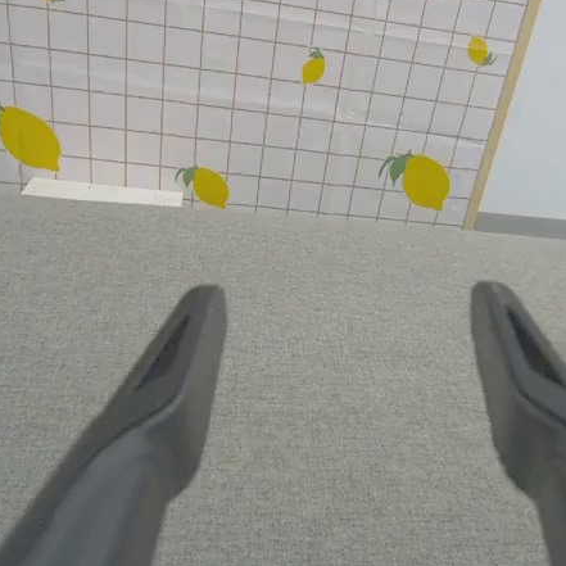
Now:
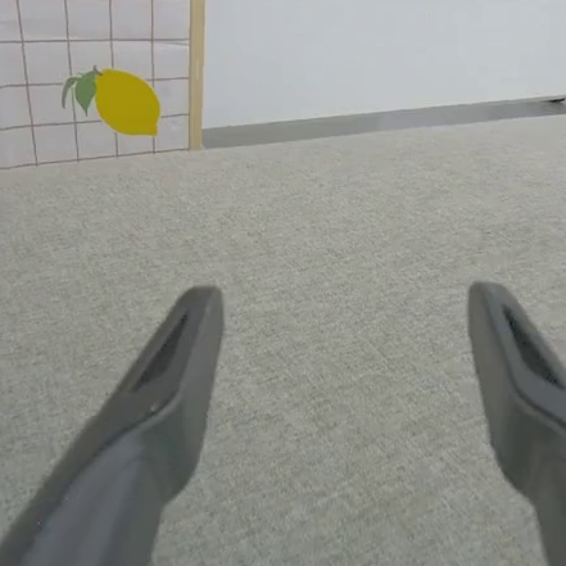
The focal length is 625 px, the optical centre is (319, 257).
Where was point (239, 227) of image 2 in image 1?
[546, 290]
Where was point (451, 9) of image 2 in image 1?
out of view
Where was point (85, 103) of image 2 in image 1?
[395, 176]
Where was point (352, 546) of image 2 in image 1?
out of view
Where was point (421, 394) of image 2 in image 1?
out of view
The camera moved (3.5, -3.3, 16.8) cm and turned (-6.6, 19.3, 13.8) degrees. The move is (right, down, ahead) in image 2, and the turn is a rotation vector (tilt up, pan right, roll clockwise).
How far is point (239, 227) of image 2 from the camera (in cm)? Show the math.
In image 1: (546, 290)
Lens distortion: small
Without the rotation = (546, 290) rotated by (6.6, -19.3, -13.8) degrees = (321, 191)
Disparity in x = 321 - 239 = 82 px
Pixels from centre = 321 - 319 = 2 px
Depth = (focal length * move right - pixels from centre * move ahead) / disparity = (625 * 3.5 - 2 * 16.8) / 82 = (2187.5 - 33.6) / 82 = 2153.9 / 82 = 26.3 cm
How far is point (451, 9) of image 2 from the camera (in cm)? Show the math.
In image 1: out of view, so can't triangulate
Depth by eye: about 114.1 cm
